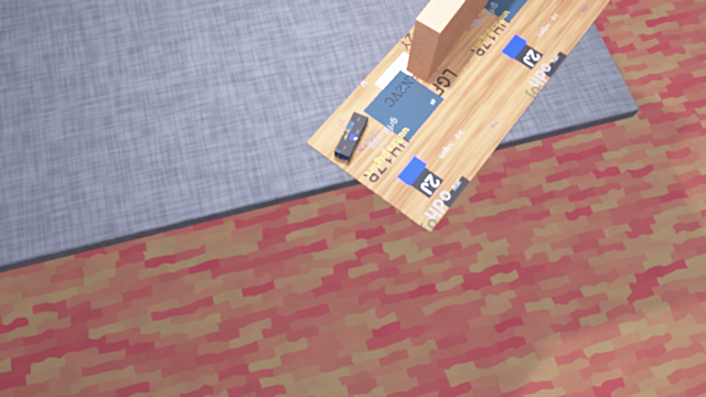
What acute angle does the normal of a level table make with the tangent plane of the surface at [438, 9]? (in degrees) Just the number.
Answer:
90
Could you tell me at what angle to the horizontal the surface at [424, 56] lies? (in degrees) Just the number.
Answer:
90
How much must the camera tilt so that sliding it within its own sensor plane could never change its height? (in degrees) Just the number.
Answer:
22
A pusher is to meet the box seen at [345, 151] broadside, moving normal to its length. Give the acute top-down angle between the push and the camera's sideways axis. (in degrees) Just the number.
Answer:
18
